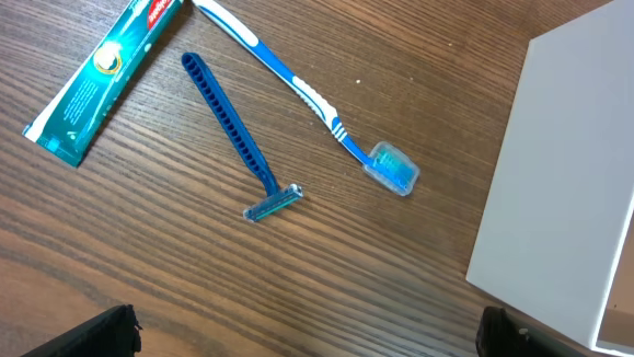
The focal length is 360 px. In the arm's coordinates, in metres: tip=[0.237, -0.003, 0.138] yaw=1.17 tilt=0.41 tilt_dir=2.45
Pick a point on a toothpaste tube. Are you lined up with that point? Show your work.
Toothpaste tube: at (64, 126)
Spot straight below the gripper: (281, 232)
Error right in the image ≈ -0.133 m
Error up in the image ≈ 0.068 m
Image right, in the arm's axes = (cos(yaw), sin(yaw)) = (cos(1.17), sin(1.17)) = (0.390, 0.921)
Image up, in the arm's axes = (-sin(yaw), cos(yaw)) = (-0.921, 0.390)
Move = error right · image right + error up · image up = -0.133 · (0.390, 0.921) + 0.068 · (-0.921, 0.390) = (-0.114, -0.096) m
Target = tip + move = (0.237, -0.003) + (-0.114, -0.096) = (0.123, -0.099) m
Distance to move = √((-0.114)² + (-0.096)²) = 0.149 m
Lined up (within 0.02 m)? 0.149 ≥ 0.02, so no
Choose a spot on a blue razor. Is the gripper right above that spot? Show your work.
Blue razor: at (280, 197)
Spot straight below the gripper: (281, 232)
Error right in the image ≈ -0.002 m
Error up in the image ≈ 0.025 m
Image right, in the arm's axes = (cos(yaw), sin(yaw)) = (cos(1.17), sin(1.17)) = (0.390, 0.921)
Image up, in the arm's axes = (-sin(yaw), cos(yaw)) = (-0.921, 0.390)
Move = error right · image right + error up · image up = -0.002 · (0.390, 0.921) + 0.025 · (-0.921, 0.390) = (-0.024, 0.008) m
Target = tip + move = (0.237, -0.003) + (-0.024, 0.008) = (0.213, 0.005) m
Distance to move = √((-0.024)² + 0.008²) = 0.025 m
Lined up (within 0.02 m)? 0.025 ≥ 0.02, so no
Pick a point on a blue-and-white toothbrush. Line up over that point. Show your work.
Blue-and-white toothbrush: at (390, 168)
Spot straight below the gripper: (281, 232)
Error right in the image ≈ 0.072 m
Error up in the image ≈ 0.045 m
Image right, in the arm's axes = (cos(yaw), sin(yaw)) = (cos(1.17), sin(1.17)) = (0.390, 0.921)
Image up, in the arm's axes = (-sin(yaw), cos(yaw)) = (-0.921, 0.390)
Move = error right · image right + error up · image up = 0.072 · (0.390, 0.921) + 0.045 · (-0.921, 0.390) = (-0.013, 0.084) m
Target = tip + move = (0.237, -0.003) + (-0.013, 0.084) = (0.224, 0.081) m
Distance to move = √((-0.013)² + 0.084²) = 0.085 m
Lined up before the move (within 0.02 m)? 0.085 ≥ 0.02, so no
